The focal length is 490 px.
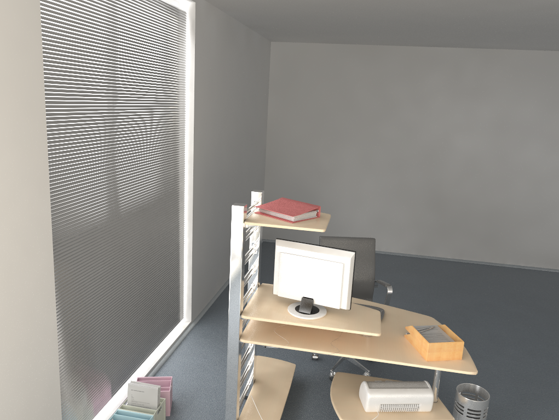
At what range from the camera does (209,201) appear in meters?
4.90

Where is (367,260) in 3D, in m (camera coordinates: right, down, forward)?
(0.76, 0.44, 4.18)

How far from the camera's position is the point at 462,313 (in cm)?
531

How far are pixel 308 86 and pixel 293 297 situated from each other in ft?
15.2

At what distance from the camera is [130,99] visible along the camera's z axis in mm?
3264

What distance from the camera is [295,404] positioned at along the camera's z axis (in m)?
3.56

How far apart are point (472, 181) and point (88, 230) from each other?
5.60 meters

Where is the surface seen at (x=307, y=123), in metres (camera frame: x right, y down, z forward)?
(0.41, -1.27, 7.17)

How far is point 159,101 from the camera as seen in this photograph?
3.70 meters

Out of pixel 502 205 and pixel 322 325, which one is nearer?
pixel 322 325

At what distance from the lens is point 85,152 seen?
280 cm

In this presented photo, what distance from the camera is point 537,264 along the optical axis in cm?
697

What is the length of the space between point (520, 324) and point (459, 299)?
0.76m

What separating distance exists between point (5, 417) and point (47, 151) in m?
1.28

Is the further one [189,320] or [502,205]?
[502,205]

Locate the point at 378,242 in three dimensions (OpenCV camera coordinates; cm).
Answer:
(149, 49, 733)

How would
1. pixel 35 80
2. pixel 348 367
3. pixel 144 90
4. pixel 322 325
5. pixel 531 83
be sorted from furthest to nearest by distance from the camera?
pixel 531 83
pixel 348 367
pixel 144 90
pixel 322 325
pixel 35 80

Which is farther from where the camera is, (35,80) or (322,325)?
(322,325)

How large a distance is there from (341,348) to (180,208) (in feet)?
6.80

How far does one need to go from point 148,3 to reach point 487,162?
5191 mm

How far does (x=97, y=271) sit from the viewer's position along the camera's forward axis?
3054 mm

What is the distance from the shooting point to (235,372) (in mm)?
3029

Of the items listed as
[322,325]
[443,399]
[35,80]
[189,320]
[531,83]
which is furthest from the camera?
[531,83]
